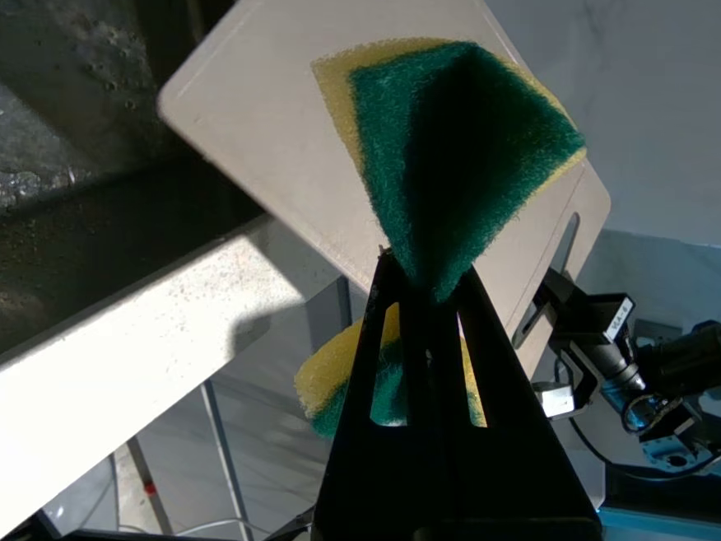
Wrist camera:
(1) Given the point at <9, 104> and the point at <605, 167>, return the one farther from the camera.
Solution: point at <605, 167>
(2) which one is more distant the point at <630, 169> or the point at <3, 244>
Solution: point at <630, 169>
(3) What's the camera's distance to the point at <543, 23>? (in cm)
Solution: 56.1
(4) Distance of the point at <268, 227> from the lens? (in cm)
Solution: 45.7
(5) what is distance between the point at <605, 167> and the point at <76, 158>
(in cm)
Solution: 53.7
(6) How much distance separates the camera from the point at <76, 158>? (in cm)
Solution: 50.5
(7) dist the point at <630, 169> to the point at <3, 244>? (in cm)
Solution: 59.2
